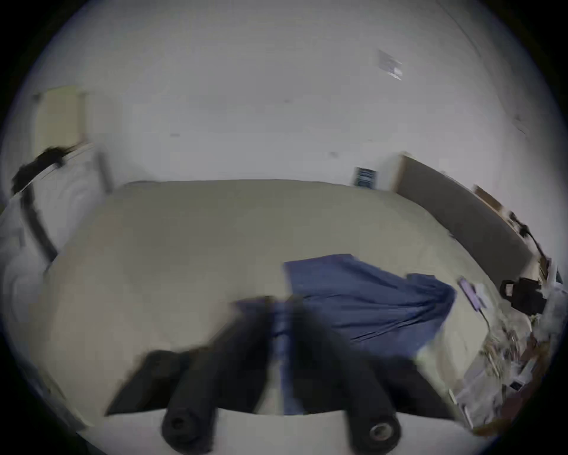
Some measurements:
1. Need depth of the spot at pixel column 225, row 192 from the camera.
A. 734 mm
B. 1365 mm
A.
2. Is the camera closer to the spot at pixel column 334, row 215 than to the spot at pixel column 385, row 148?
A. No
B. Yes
B.
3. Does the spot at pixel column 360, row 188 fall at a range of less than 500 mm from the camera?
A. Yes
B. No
B.
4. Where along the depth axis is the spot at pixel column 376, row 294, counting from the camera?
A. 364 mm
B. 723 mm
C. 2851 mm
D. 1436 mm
A.
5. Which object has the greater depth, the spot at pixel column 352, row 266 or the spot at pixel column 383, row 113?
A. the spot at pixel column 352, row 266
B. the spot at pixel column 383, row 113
B.
